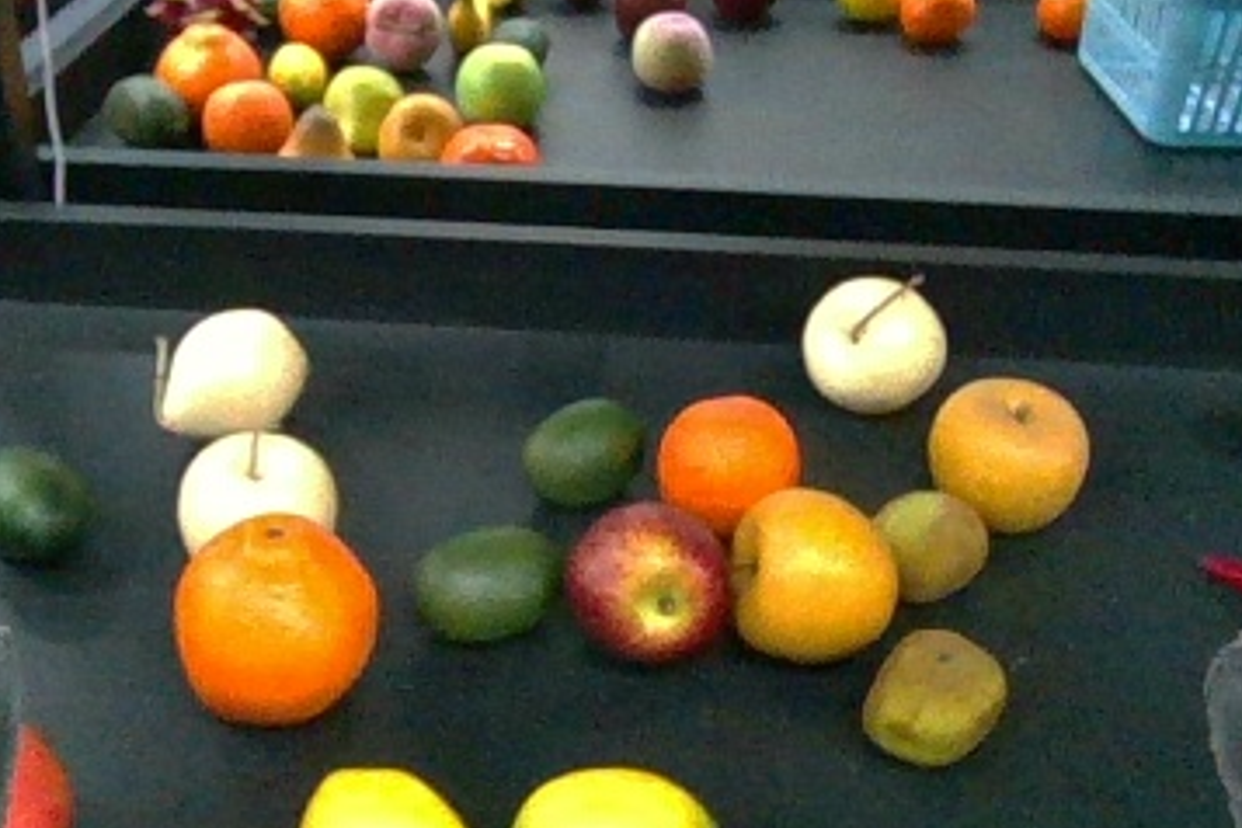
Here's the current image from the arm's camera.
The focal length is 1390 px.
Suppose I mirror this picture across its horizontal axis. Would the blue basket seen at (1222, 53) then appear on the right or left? right
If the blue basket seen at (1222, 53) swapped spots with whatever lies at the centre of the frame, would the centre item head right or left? right
